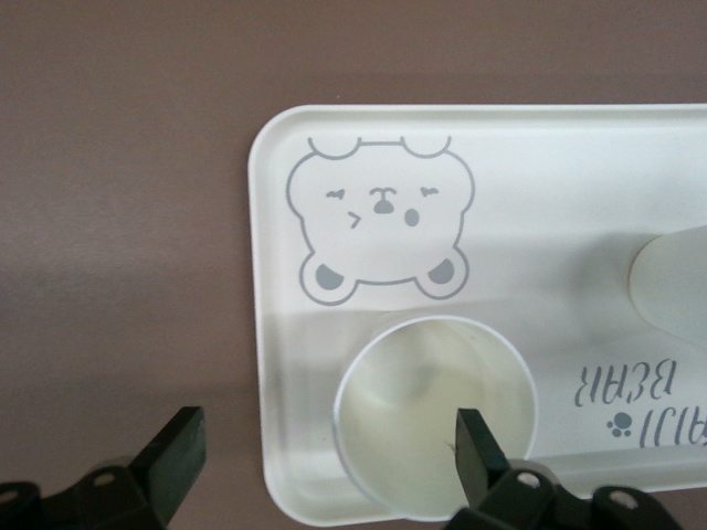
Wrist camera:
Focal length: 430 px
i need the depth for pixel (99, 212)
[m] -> 0.222
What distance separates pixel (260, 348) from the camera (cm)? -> 22.0
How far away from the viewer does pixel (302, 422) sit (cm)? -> 23.4
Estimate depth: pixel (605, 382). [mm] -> 252
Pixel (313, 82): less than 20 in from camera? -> Yes.
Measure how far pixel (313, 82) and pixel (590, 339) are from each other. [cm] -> 21.6
